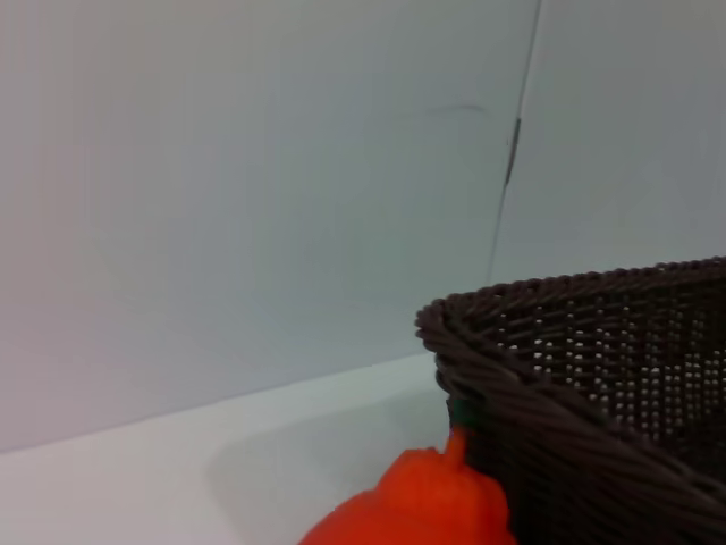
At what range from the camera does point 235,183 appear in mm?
491

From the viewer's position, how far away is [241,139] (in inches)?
18.91

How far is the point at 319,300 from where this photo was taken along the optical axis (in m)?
0.571

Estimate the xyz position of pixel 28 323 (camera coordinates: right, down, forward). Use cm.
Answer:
(-21.2, 3.1, 45.3)

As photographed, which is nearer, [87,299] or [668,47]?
[87,299]

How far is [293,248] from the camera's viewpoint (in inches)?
21.15

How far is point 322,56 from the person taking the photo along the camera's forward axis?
0.489 metres

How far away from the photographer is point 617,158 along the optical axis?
26.91 inches

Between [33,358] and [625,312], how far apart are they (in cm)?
40.2

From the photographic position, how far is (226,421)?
0.538 meters

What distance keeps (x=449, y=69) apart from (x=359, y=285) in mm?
190

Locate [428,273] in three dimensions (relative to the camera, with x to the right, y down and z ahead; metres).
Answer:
(0.066, -0.002, 0.623)

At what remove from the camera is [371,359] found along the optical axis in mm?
629

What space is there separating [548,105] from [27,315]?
1.483 feet

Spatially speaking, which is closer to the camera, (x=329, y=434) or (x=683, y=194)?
(x=329, y=434)

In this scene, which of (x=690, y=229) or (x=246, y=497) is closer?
(x=246, y=497)

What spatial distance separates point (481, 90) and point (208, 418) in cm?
34.5

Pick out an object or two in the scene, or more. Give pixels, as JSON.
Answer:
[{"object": "orange", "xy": [414, 505]}]
